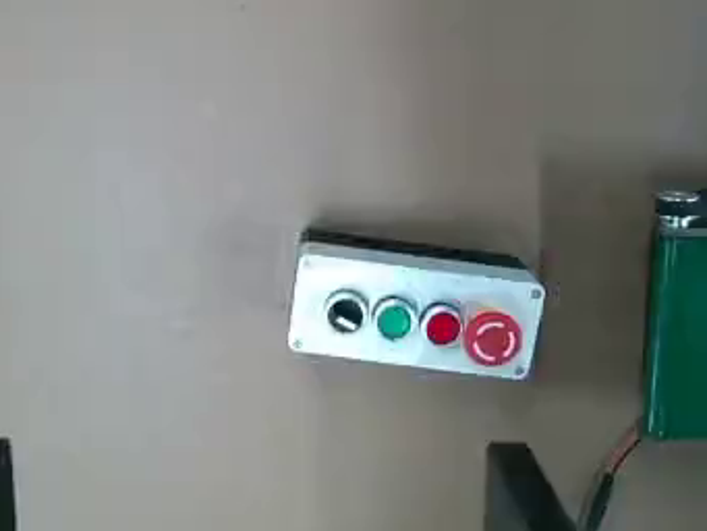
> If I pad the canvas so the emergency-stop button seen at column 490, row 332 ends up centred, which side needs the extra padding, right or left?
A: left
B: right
B
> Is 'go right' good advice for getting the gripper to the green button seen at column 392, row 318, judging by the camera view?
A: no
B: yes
B
